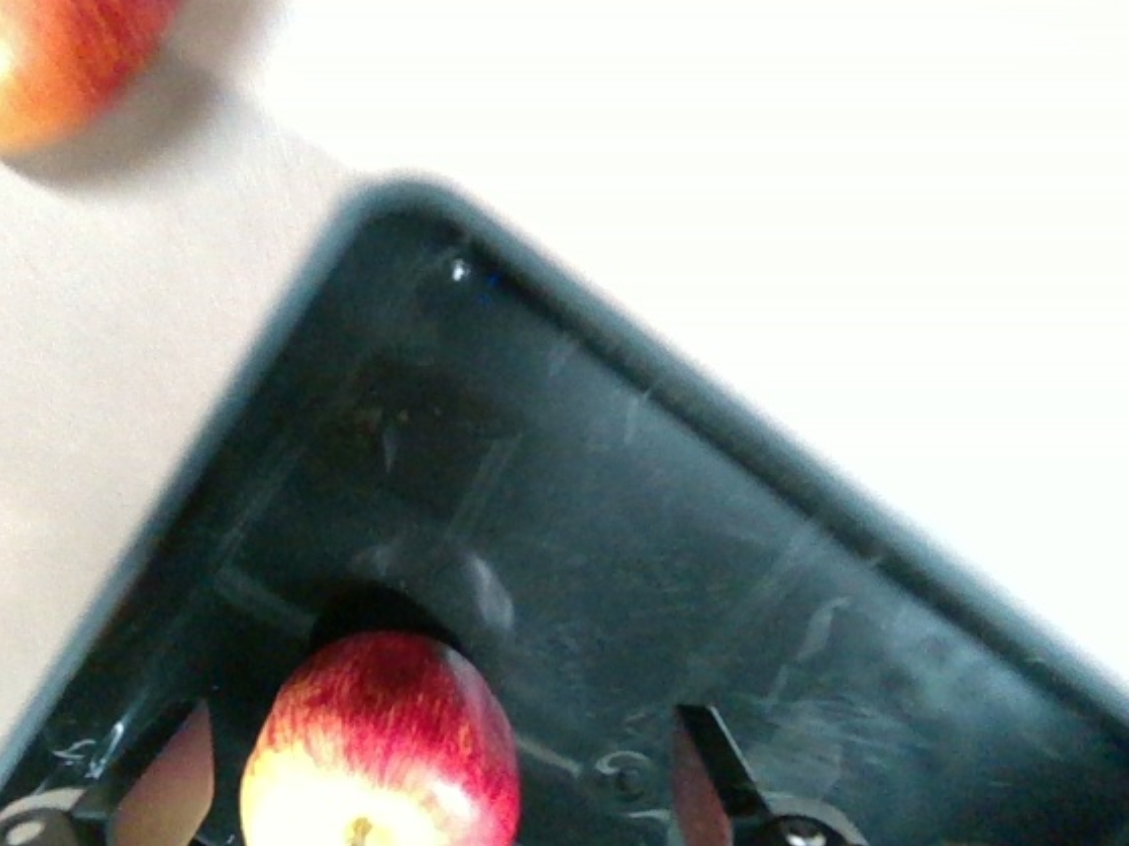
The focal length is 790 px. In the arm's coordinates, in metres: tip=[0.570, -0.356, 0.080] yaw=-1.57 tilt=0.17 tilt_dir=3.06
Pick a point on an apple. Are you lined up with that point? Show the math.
Apple: at (382, 770)
Going straight down, the gripper lands at: (458, 588)
Gap right in the picture: about -0.016 m
Gap up in the picture: about -0.018 m
Picture right, in the arm's axes = (cos(yaw), sin(yaw)) = (cos(-1.57), sin(-1.57)) = (0.001, -1.000)
Picture up, in the arm's axes = (-sin(yaw), cos(yaw)) = (1.000, 0.001)
Move = gap right * picture right + gap up * picture up = -0.016 * (0.001, -1.000) + (-0.018) * (1.000, 0.001) = (-0.018, 0.016) m
New position = tip + move = (0.570, -0.356) + (-0.018, 0.016) = (0.552, -0.340) m
Length of the move = sqrt((-0.018)^2 + 0.016^2) = 0.024 m
Lined up (within 0.02 m)? 0.024 >= 0.02, so no
